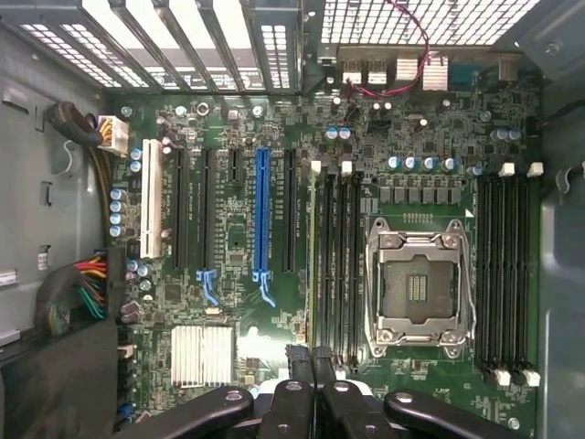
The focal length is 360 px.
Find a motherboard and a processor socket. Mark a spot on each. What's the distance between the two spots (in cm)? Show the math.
Motherboard: at (340, 223), depth ≈ 26.9 cm
Processor socket: at (419, 301), depth ≈ 26.6 cm
Offset in the image plane ≈ 8.2 cm
Depth offset = 26.9 - 26.6 = 0.3 cm
Straight-line distance = sqrt(offset in the image plane^2 + depth offset^2) = sqrt(8.2^2 + 0.3^2) = 8.2 cm
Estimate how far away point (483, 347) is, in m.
0.264
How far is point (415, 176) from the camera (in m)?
0.270
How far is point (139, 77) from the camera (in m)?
0.245
